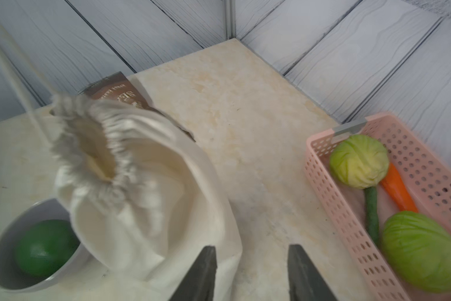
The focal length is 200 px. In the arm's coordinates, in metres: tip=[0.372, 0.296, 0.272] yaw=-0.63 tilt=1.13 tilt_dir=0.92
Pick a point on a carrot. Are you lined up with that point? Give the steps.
Carrot: pixel (393, 184)
Spot straight below the gripper: (244, 285)
Error right in the image: about 0.268 m
Error up in the image: about 0.142 m
Image right, in the arm's axes = (cos(yaw), sin(yaw)) = (cos(-0.63), sin(-0.63)) = (0.808, -0.589)
Image up, in the arm's axes = (-sin(yaw), cos(yaw)) = (0.589, 0.808)
Move = error right * image right + error up * image up = 0.268 * (0.808, -0.589) + 0.142 * (0.589, 0.808) = (0.300, -0.043) m
Target = tip + move = (0.372, 0.296) + (0.300, -0.043) = (0.672, 0.253) m
Length of the move = sqrt(0.300^2 + (-0.043)^2) = 0.303 m
Lined up (within 0.02 m)? 0.303 >= 0.02, so no
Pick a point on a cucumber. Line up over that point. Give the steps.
Cucumber: pixel (372, 217)
Spot straight below the gripper: (244, 285)
Error right in the image: about 0.210 m
Error up in the image: about 0.087 m
Image right, in the arm's axes = (cos(yaw), sin(yaw)) = (cos(-0.63), sin(-0.63)) = (0.808, -0.589)
Image up, in the arm's axes = (-sin(yaw), cos(yaw)) = (0.589, 0.808)
Move = error right * image right + error up * image up = 0.210 * (0.808, -0.589) + 0.087 * (0.589, 0.808) = (0.221, -0.053) m
Target = tip + move = (0.372, 0.296) + (0.221, -0.053) = (0.593, 0.243) m
Length of the move = sqrt(0.221^2 + (-0.053)^2) = 0.227 m
Lined up already (within 0.02 m)? 0.227 >= 0.02, so no
